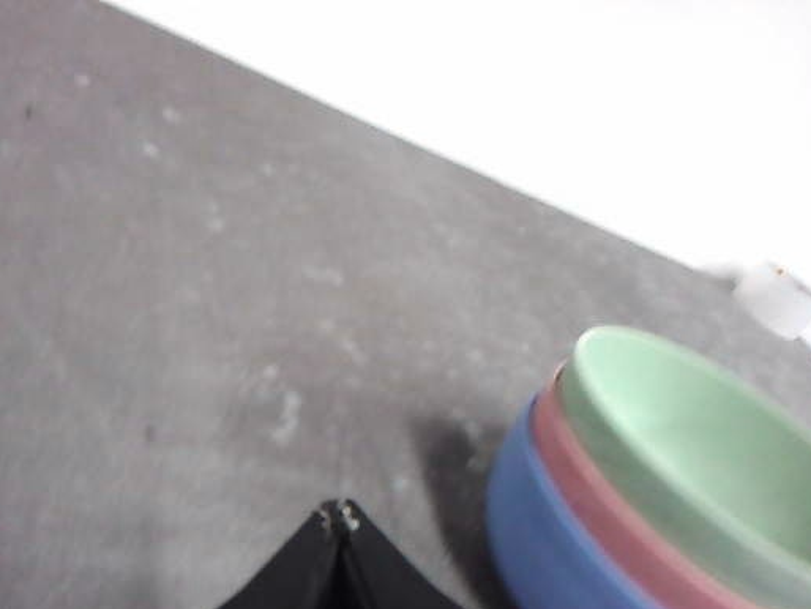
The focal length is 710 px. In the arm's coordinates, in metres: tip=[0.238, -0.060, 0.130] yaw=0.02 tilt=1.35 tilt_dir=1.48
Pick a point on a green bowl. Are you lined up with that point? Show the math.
Green bowl: pixel (706, 458)
Where the gripper would land if it went straight down: below the picture
Gap right in the picture ≈ 0.234 m
Gap up in the picture ≈ 0.187 m
Picture right, in the arm's axes = (cos(yaw), sin(yaw)) = (cos(0.02), sin(0.02)) = (1.000, 0.020)
Picture up, in the arm's axes = (-sin(yaw), cos(yaw)) = (-0.020, 1.000)
Move = gap right × picture right + gap up × picture up = 0.234 × (1.000, 0.020) + 0.187 × (-0.020, 1.000) = (0.230, 0.192) m
Goal = tip + move = (0.238, -0.060) + (0.230, 0.192) = (0.468, 0.132) m
Distance to move = √(0.230² + 0.192²) = 0.300 m
Lined up (within 0.02 m)? 0.300 ≥ 0.02, so no
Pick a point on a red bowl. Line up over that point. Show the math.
Red bowl: pixel (642, 545)
Where the gripper would land if it went straight down: below the picture
Gap right in the picture ≈ 0.140 m
Gap up in the picture ≈ 0.083 m
Picture right, in the arm's axes = (cos(yaw), sin(yaw)) = (cos(0.02), sin(0.02)) = (1.000, 0.020)
Picture up, in the arm's axes = (-sin(yaw), cos(yaw)) = (-0.020, 1.000)
Move = gap right × picture right + gap up × picture up = 0.140 × (1.000, 0.020) + 0.083 × (-0.020, 1.000) = (0.138, 0.086) m
Goal = tip + move = (0.238, -0.060) + (0.138, 0.086) = (0.376, 0.026) m
Distance to move = √(0.138² + 0.086²) = 0.163 m
Lined up to begin with (within 0.02 m)? 0.163 ≥ 0.02, so no
